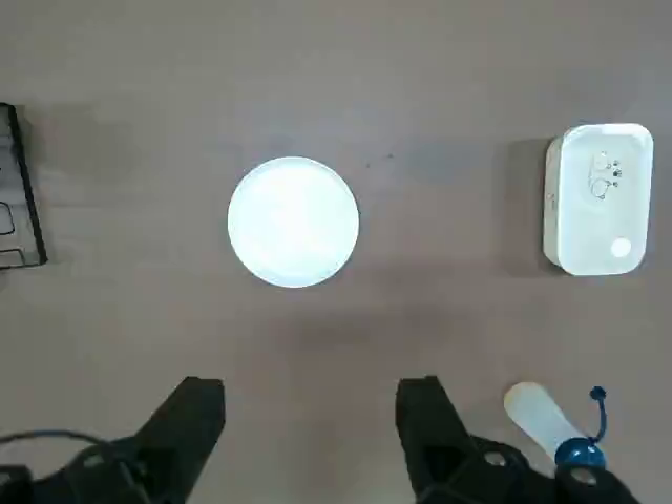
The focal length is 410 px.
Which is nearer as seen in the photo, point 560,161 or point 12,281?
point 560,161

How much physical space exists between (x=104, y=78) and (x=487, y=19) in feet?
1.76

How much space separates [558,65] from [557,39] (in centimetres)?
3.5

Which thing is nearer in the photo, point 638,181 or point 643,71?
point 638,181

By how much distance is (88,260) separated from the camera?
0.60 meters

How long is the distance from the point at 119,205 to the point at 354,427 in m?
0.49

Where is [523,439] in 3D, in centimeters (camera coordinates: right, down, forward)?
(29.7, 29.6, 65.1)

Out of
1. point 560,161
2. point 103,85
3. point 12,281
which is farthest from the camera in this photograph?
point 12,281

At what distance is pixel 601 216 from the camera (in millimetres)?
532

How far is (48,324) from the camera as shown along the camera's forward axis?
24.16 inches

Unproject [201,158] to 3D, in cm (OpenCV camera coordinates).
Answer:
(-19.7, -14.0, 57.8)

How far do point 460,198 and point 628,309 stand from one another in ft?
1.04

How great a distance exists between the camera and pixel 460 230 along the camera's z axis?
597 millimetres

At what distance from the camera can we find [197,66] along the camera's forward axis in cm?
55.9

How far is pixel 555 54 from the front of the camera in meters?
0.56

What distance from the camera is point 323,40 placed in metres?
0.56

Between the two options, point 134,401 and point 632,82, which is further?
point 134,401

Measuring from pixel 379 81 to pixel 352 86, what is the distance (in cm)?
3.9

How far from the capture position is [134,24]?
0.55 meters

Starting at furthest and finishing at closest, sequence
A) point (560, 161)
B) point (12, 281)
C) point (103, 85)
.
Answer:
point (12, 281) → point (103, 85) → point (560, 161)

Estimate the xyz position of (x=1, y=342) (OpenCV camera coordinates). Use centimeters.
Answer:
(-51.8, 13.3, 61.8)

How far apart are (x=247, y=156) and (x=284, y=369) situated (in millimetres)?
323

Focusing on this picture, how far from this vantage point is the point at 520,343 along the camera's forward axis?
24.63 inches
